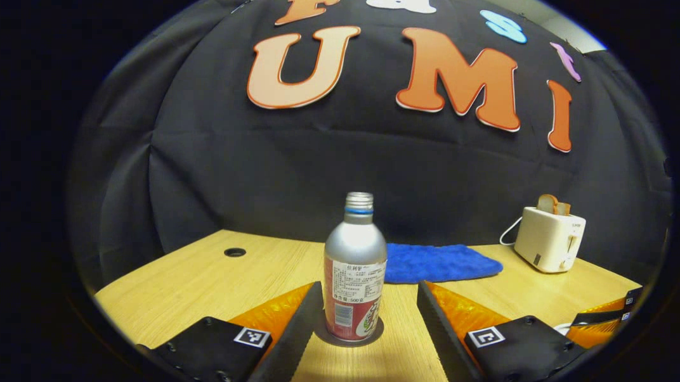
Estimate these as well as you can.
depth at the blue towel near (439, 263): 341 mm
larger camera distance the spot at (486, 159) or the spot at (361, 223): the spot at (486, 159)
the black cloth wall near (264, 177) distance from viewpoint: 456 mm
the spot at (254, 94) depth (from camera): 411 mm
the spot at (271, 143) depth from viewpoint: 438 mm
